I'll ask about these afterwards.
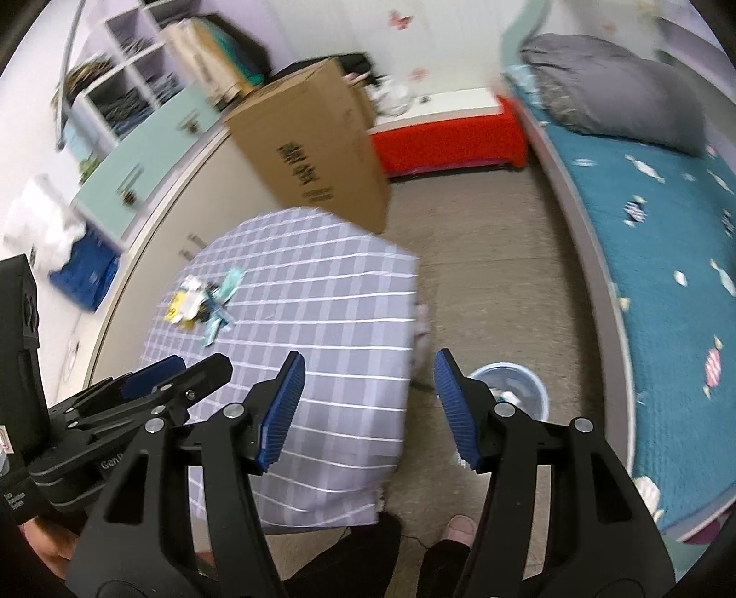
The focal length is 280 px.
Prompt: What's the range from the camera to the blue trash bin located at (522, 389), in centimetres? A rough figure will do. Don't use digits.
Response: Sixty-seven centimetres.

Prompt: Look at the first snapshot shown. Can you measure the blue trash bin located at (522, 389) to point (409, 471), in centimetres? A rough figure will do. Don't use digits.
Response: Forty-five centimetres.

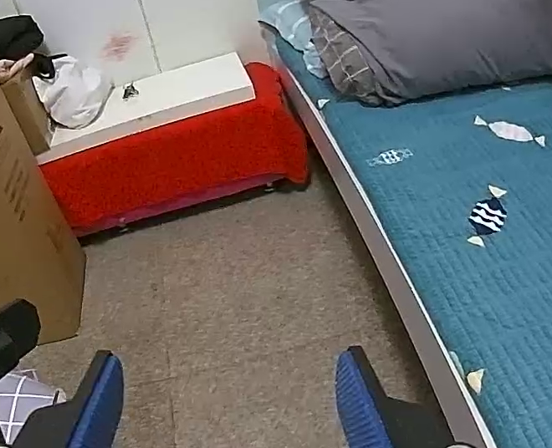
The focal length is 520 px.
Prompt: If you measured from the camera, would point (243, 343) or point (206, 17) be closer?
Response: Point (243, 343).

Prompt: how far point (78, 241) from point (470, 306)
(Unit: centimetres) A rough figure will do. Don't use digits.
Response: One hundred twenty-six centimetres.

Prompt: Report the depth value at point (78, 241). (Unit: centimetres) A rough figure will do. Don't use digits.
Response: One hundred fifty-eight centimetres.

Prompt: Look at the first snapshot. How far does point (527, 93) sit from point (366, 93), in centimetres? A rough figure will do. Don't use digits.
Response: Eighty centimetres.

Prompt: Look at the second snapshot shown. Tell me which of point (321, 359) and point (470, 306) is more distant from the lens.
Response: Point (321, 359).

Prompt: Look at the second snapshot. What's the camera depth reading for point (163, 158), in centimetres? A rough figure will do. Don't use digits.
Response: One hundred forty-nine centimetres.

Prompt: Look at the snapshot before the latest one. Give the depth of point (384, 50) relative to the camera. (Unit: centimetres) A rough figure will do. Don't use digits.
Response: One hundred fourteen centimetres.

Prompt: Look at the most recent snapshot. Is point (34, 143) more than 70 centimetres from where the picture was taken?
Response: Yes.

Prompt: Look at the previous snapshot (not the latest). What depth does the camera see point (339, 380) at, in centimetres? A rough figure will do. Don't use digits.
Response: Thirty centimetres.

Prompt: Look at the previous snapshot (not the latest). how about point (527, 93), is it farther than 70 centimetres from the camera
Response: Yes.

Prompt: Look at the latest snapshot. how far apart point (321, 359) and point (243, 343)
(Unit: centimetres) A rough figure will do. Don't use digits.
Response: Twenty-one centimetres.

